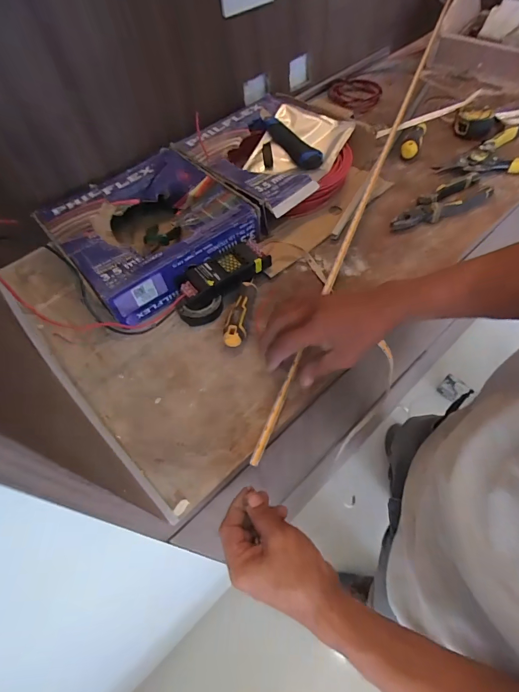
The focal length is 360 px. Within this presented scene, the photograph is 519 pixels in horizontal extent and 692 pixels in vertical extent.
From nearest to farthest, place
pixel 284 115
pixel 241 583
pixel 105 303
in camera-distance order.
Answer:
pixel 241 583 < pixel 105 303 < pixel 284 115

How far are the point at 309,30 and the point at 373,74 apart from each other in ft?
0.70

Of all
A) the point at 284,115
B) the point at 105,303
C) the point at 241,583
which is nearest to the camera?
the point at 241,583

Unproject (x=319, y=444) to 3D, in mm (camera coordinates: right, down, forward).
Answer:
(134, 222, 821)

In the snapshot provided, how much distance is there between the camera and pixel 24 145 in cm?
56.2

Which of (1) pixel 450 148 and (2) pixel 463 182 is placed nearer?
(2) pixel 463 182

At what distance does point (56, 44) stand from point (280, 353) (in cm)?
58.8

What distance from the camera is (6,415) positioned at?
24.25 inches

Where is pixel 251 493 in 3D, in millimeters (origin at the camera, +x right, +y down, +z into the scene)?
(-9, 158, 391)

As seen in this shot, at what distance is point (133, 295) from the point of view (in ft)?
1.64

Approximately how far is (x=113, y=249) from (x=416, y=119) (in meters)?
0.64

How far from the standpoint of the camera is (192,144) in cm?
67.7

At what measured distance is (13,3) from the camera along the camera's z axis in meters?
0.47

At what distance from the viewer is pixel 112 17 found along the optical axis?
0.58 m

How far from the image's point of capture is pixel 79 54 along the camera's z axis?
23.00 inches

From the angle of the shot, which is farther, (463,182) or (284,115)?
(284,115)

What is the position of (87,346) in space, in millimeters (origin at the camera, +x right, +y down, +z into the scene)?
(-248, 0, 526)

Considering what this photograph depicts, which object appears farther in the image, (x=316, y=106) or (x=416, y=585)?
(x=316, y=106)

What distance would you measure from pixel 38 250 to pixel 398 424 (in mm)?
1216

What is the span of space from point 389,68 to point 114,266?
0.92 metres

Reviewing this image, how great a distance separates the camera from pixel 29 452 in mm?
625

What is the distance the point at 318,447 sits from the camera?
2.684 ft

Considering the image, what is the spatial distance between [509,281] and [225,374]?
0.34m
